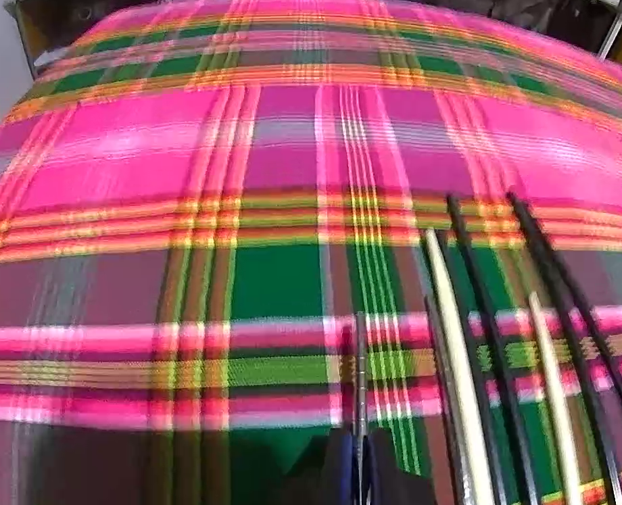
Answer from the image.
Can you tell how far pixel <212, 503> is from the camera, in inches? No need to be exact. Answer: 4 in
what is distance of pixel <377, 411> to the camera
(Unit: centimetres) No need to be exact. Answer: 13 cm
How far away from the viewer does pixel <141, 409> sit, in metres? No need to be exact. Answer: 0.13 m
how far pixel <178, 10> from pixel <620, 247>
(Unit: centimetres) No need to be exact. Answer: 45 cm
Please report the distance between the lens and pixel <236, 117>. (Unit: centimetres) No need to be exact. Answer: 23 cm
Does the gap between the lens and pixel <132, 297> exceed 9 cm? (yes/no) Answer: yes
